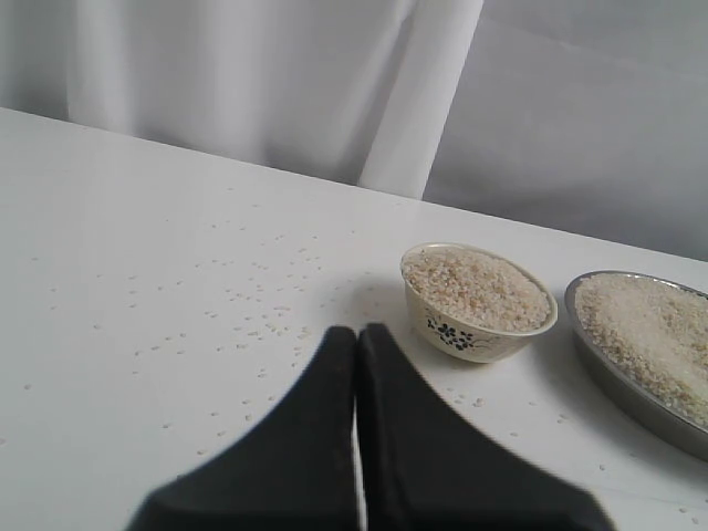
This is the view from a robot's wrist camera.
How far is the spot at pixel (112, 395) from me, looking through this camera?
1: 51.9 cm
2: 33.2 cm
2
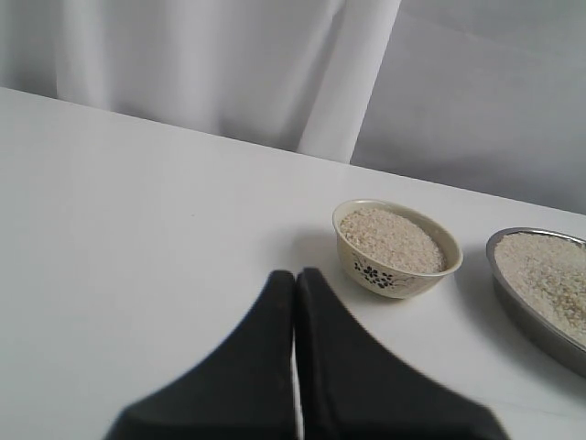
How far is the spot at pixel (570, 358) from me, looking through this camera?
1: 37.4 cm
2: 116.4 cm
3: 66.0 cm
1
